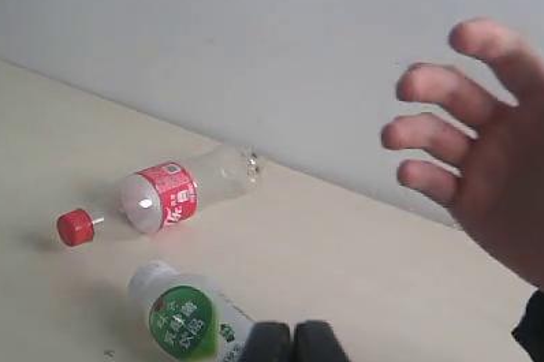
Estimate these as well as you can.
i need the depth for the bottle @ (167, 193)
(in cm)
The camera is 63.2cm from the bottle @ (167, 193).
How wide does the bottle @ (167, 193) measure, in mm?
Close to 57mm.
